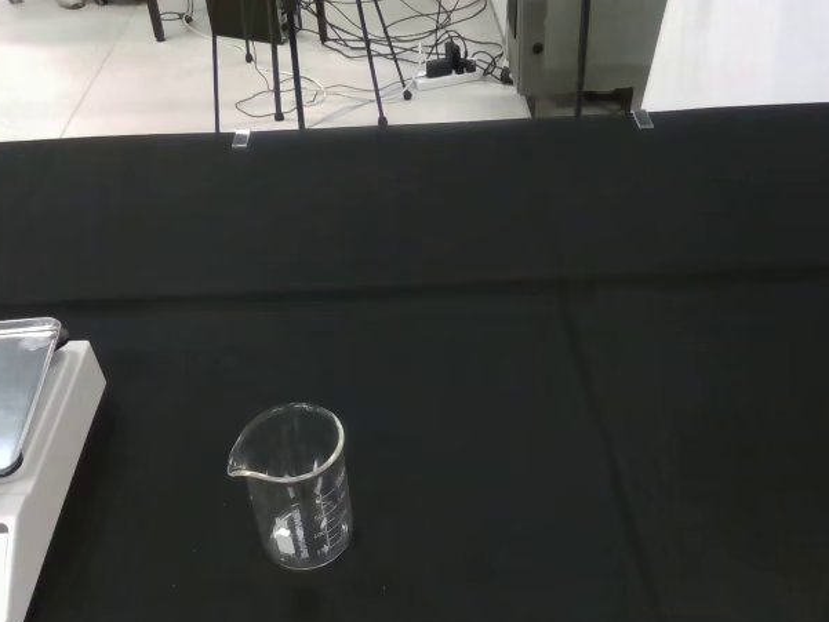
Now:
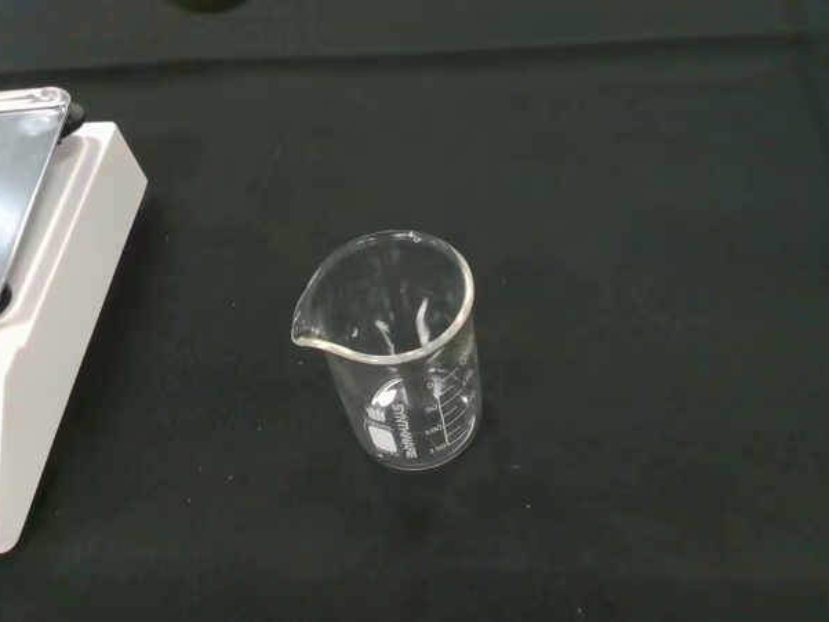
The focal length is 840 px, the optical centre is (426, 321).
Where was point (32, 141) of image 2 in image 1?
[32, 354]
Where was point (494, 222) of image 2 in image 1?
[361, 403]
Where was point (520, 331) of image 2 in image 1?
[379, 474]
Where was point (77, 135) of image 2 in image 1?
[62, 350]
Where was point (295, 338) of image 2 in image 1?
[230, 472]
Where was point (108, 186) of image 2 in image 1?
[83, 385]
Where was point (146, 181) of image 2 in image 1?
[106, 381]
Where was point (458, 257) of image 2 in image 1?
[334, 417]
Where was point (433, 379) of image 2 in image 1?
[319, 495]
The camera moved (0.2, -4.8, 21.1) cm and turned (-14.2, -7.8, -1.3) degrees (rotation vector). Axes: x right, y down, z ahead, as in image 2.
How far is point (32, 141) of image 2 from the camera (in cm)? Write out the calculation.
In image 1: (32, 354)
Lens distortion: small
With the camera's turn undone = (32, 354) rotated by (14.2, 7.8, 1.3) degrees = (159, 139)
Shift in x = 159 - 32 = 127 px
Pixels from centre = 159 - 426 = -267 px
Depth = (focal length * move right - pixels from centre * move ahead) / shift = (840 * 0.2 - (-267) * 21.1) / 127 = (168 - (-5633.7)) / 127 = 5801.7 / 127 = 45.7 cm
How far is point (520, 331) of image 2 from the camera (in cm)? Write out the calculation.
In image 1: (379, 474)
Lens distortion: small
With the camera's turn undone = (379, 474) rotated by (14.2, 7.8, 1.3) degrees = (493, 264)
Shift in y = 264 - 331 = -67 px
Pixels from centre = 264 - 321 = -57 px
Depth = (focal length * move down - pixels from centre * move ahead) / shift = (840 * (-4.8) - (-57) * 21.1) / (-67) = (-4032 - (-1202.7)) / (-67) = -2829.3 / (-67) = 42.2 cm
